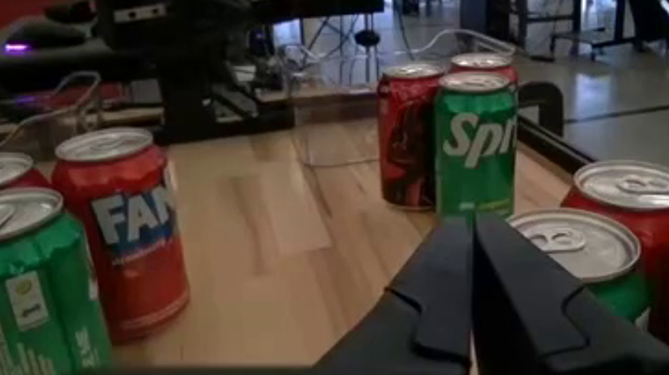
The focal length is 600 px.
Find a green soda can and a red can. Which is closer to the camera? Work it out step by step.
Green soda can: pixel (478, 96), depth ≈ 44.6 cm
Red can: pixel (111, 160), depth ≈ 34.0 cm
Comparison: 34.0 < 44.6
Answer: red can
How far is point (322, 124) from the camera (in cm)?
62.6
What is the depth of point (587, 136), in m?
3.163
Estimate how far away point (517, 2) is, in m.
4.797
